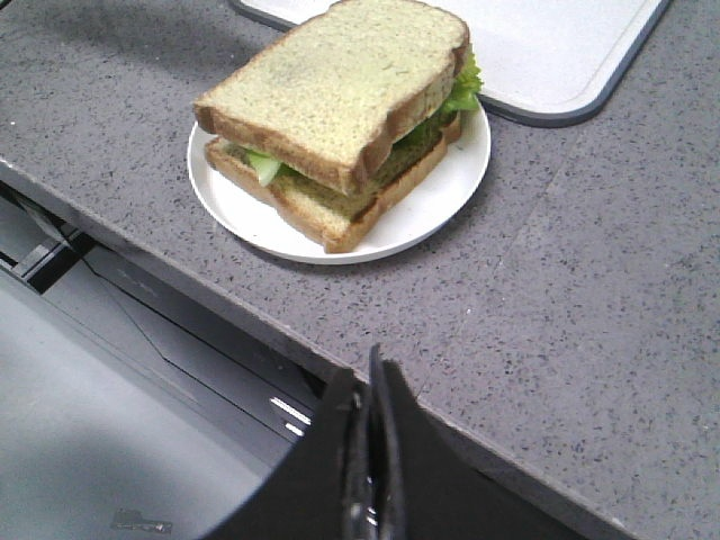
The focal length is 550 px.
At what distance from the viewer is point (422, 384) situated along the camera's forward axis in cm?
26.8

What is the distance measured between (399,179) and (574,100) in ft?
0.463

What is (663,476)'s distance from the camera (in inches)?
9.43

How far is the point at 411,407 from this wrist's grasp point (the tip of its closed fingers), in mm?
25

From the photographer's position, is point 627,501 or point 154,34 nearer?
point 627,501

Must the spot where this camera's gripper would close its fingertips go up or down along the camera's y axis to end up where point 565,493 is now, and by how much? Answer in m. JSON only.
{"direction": "down", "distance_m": 0.069}

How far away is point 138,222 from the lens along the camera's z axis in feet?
1.096

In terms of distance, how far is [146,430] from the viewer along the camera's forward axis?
1114 millimetres

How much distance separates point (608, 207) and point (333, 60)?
0.179 meters

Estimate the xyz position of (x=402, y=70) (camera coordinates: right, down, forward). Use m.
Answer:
(0.024, -0.100, 0.298)

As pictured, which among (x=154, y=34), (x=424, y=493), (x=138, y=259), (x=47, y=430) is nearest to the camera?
(x=424, y=493)

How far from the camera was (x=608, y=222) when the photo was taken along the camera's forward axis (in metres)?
0.318

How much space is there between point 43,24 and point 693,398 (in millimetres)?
526

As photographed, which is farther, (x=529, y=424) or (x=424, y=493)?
(x=529, y=424)

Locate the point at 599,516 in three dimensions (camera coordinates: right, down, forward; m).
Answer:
(0.101, 0.108, 0.233)

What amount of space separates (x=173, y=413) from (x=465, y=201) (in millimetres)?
991

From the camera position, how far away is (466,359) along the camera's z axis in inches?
10.80

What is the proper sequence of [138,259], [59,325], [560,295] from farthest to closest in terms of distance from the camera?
1. [59,325]
2. [138,259]
3. [560,295]

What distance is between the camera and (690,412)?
0.836 ft

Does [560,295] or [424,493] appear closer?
[424,493]

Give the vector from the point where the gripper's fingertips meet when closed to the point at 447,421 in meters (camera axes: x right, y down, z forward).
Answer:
(0.039, 0.044, 0.141)

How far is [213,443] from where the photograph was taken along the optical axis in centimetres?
108.9

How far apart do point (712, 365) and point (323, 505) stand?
0.265 meters

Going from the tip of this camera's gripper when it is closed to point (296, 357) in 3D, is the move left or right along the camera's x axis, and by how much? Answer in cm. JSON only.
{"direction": "left", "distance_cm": 3.7}

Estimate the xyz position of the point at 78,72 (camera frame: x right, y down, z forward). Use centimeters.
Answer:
(-20.9, -13.9, 42.0)

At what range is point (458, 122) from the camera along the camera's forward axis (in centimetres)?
34.5

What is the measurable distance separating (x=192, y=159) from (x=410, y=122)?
13.4cm
